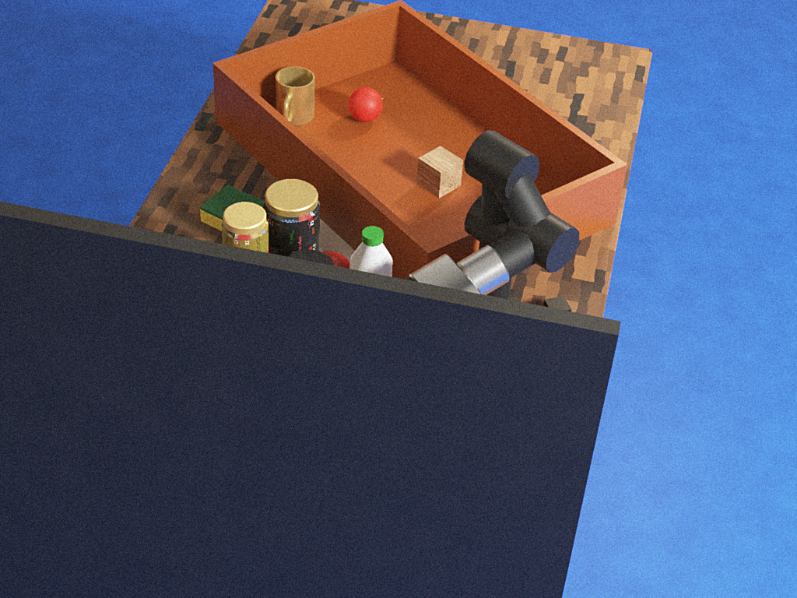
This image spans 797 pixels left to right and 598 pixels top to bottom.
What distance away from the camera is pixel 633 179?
342.8 centimetres

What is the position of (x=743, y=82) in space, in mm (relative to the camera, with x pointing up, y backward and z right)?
(589, -3782, 941)

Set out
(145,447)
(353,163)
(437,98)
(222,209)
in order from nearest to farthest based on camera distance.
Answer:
(145,447), (222,209), (353,163), (437,98)

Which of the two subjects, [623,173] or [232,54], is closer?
[623,173]

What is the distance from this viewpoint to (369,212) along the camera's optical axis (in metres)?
2.109

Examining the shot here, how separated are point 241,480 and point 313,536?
0.365 feet

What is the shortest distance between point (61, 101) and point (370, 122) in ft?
4.522

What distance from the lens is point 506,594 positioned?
1.582 m

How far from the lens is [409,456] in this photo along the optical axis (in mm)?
1468

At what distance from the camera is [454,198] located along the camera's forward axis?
230.4 cm

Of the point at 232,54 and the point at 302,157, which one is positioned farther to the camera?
the point at 232,54

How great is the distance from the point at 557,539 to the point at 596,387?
0.779ft

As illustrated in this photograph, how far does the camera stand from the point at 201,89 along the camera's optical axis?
3.623 m

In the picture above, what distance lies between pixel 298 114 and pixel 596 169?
0.537 metres

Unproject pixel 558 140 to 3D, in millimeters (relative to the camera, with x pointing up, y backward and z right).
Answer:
(262, -2300, 265)

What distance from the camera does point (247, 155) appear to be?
236.9 cm

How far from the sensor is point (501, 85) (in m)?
2.370
